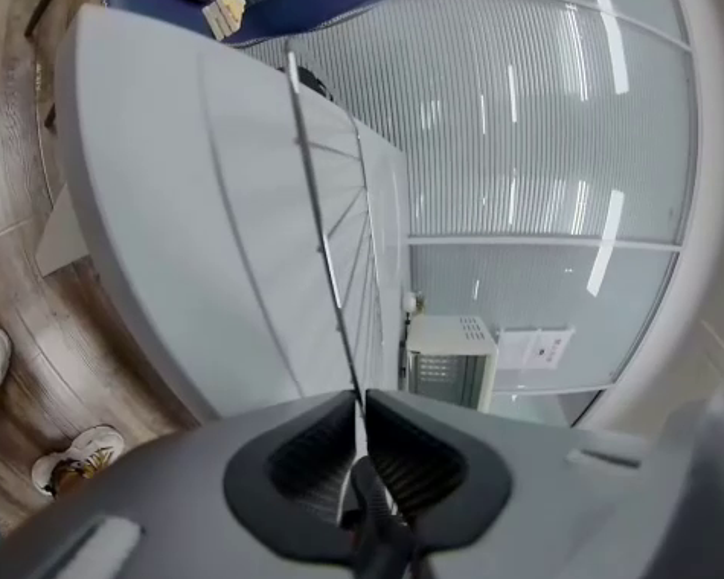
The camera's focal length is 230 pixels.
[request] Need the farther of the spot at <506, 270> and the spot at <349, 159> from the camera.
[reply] spot at <506, 270>
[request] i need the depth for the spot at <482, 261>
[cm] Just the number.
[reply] 99.3
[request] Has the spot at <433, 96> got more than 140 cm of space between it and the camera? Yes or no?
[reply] no
